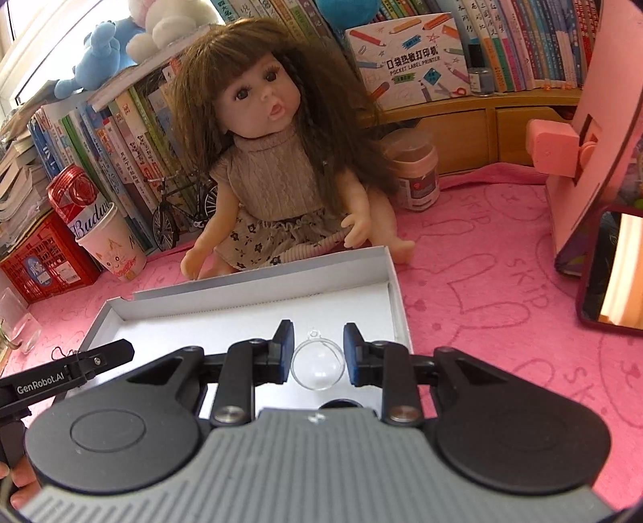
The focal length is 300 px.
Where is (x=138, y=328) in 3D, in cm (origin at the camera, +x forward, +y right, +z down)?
(26.8, -18.9, 7.6)

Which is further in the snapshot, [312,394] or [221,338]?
[221,338]

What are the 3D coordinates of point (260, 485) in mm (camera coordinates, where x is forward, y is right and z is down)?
(37, -9, 37)

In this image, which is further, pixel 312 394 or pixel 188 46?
pixel 188 46

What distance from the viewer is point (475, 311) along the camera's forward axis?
7.15 inches

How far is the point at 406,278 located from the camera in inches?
8.87

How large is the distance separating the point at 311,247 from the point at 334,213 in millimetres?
40

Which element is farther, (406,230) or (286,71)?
(406,230)

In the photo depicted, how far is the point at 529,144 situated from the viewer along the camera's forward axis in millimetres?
178

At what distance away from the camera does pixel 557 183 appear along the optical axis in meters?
0.186

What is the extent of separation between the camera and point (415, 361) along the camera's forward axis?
0.288ft

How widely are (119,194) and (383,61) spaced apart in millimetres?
396

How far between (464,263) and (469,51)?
0.750ft

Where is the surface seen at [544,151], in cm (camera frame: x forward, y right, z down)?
(16.2, 16.5, -7.6)

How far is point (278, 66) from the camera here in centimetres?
19.9

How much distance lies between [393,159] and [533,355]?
201mm

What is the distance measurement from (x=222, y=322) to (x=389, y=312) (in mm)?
138

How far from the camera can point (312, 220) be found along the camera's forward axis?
0.271 metres

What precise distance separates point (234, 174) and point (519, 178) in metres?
0.299

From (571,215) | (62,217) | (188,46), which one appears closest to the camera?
(571,215)

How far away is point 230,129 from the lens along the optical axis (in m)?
0.222

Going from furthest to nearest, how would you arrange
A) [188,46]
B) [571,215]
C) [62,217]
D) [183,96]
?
1. [62,217]
2. [188,46]
3. [183,96]
4. [571,215]

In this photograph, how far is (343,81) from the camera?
0.223 metres
